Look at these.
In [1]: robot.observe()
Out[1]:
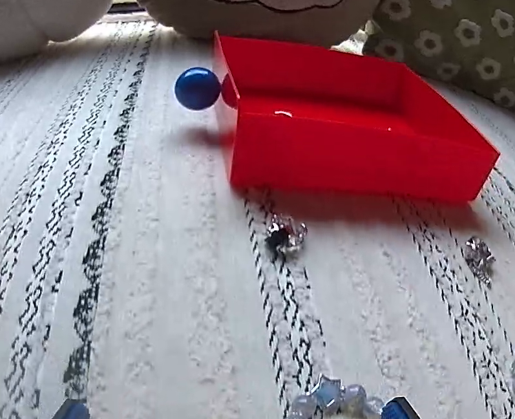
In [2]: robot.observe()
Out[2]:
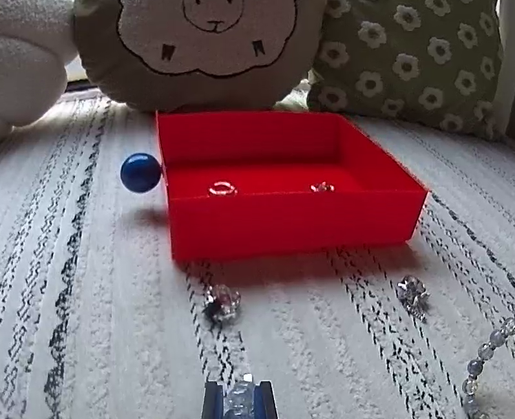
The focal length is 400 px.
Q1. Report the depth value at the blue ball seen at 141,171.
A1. roughly 315 mm

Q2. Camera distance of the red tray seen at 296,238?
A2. roughly 290 mm

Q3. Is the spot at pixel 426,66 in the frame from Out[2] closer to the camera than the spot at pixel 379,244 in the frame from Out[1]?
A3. no

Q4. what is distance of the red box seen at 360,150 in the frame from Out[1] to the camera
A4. roughly 247 mm

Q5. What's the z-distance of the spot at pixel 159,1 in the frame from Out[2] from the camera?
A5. roughly 466 mm

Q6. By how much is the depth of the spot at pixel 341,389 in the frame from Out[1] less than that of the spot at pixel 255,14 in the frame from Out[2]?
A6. 347 mm

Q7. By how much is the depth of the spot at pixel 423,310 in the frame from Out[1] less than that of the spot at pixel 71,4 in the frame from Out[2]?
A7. 290 mm

